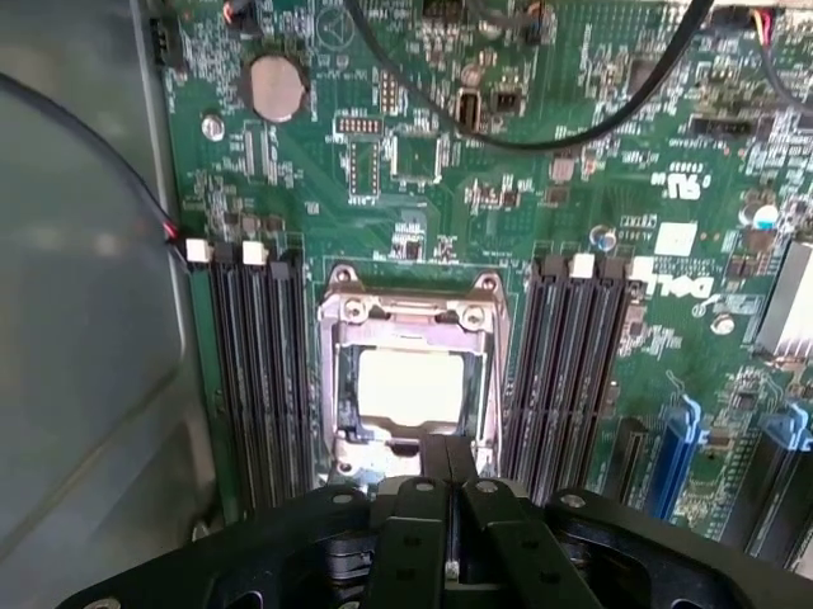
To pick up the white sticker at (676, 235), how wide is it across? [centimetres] The white sticker at (676, 235): about 1.3 cm.
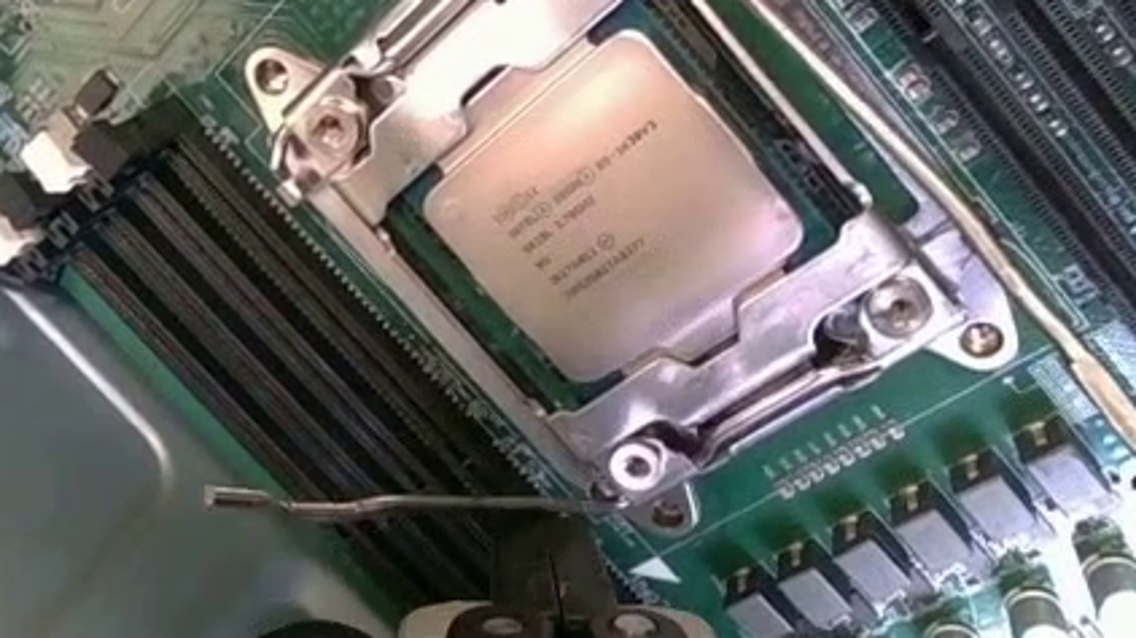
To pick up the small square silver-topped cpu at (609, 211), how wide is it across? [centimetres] The small square silver-topped cpu at (609, 211): about 4.3 cm.
